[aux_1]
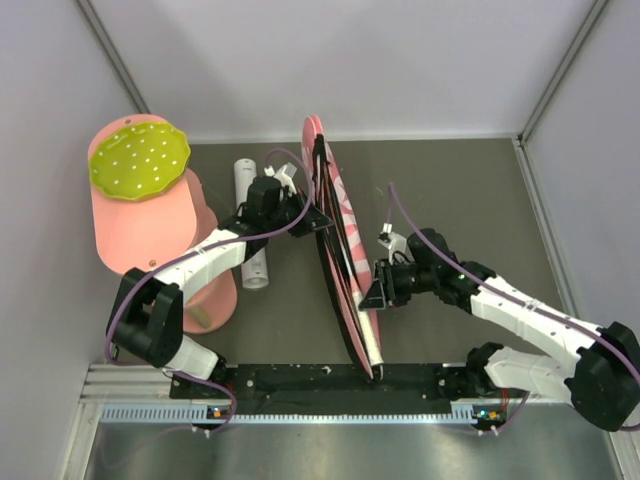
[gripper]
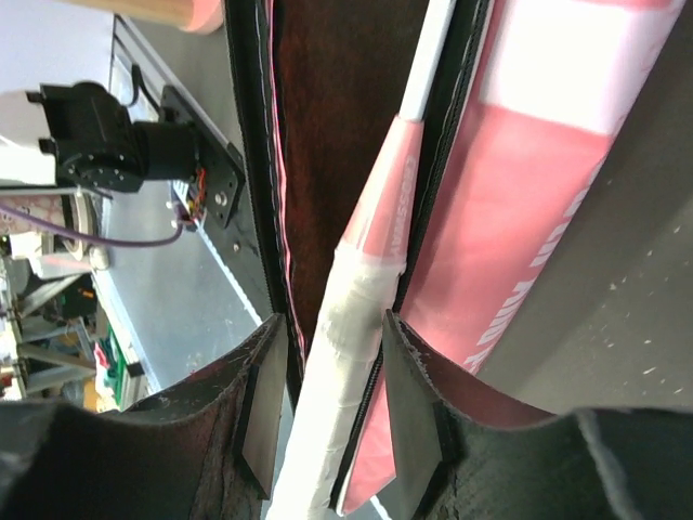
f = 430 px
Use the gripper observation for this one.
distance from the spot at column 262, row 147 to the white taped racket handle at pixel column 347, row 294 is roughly 6.2 cm
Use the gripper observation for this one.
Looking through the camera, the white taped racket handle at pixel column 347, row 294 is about 14.5 cm away.
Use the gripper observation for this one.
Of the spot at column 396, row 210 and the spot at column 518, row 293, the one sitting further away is the spot at column 518, row 293.
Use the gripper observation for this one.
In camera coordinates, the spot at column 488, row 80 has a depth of 13.0 cm.
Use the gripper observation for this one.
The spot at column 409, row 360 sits 9.9 cm from the camera.
